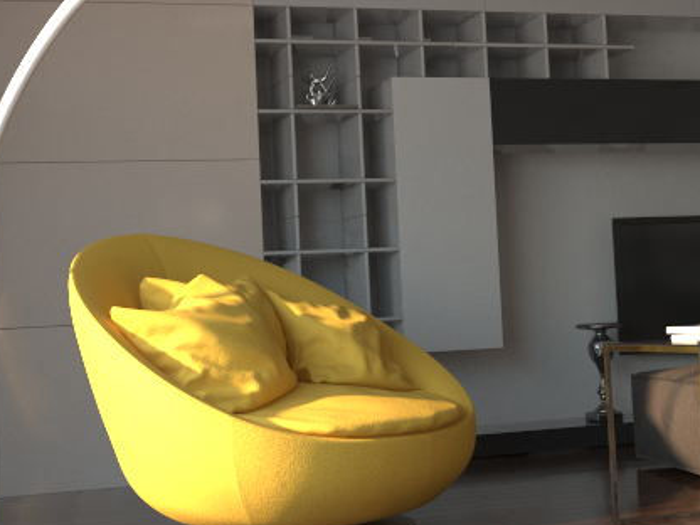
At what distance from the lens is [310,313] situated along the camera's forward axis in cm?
513

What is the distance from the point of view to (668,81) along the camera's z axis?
7.27 meters

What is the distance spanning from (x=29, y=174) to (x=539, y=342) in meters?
2.66

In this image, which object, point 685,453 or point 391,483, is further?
point 685,453

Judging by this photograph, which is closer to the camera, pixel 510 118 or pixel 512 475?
pixel 512 475

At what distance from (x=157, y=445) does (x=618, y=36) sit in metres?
4.26

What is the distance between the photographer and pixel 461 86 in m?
6.95

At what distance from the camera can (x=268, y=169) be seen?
277 inches

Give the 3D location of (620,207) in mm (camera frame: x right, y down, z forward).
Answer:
(1397, -283, 7586)

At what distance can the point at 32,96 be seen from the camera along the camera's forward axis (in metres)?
6.37

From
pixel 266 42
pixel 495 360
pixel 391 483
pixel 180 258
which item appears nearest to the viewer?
pixel 391 483

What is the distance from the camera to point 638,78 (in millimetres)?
7652

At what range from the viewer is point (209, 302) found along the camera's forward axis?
4.65 meters

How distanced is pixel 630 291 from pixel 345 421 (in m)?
3.41

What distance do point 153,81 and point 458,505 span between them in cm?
244

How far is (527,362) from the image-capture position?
7.39 metres

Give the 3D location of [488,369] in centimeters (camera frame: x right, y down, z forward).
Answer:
(69, 53, 733)

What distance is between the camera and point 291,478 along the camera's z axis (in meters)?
4.20

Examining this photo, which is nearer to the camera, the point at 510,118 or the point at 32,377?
the point at 32,377

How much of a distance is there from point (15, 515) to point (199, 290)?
4.54 feet

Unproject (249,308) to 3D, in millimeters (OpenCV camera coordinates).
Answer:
(-317, 146, 4753)

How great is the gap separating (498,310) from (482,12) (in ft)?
4.66

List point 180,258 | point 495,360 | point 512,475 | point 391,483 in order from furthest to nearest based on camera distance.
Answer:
point 495,360, point 512,475, point 180,258, point 391,483
